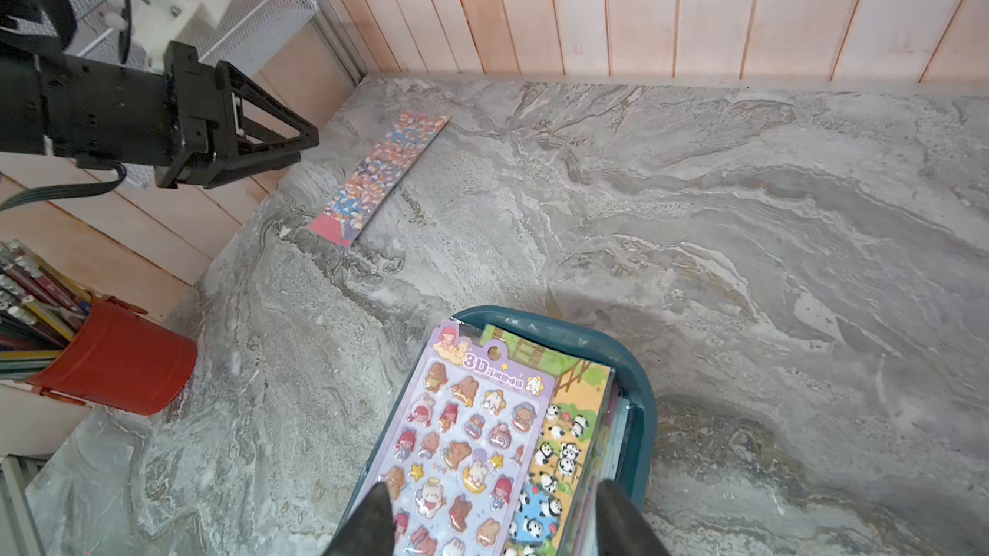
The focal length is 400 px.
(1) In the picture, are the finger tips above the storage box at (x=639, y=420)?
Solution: No.
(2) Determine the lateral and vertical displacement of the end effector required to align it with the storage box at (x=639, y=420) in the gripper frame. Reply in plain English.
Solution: The gripper should go 8.5 centimetres right and 9.0 centimetres down.
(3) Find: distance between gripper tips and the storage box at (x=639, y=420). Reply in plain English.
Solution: Looks like 16.9 centimetres.
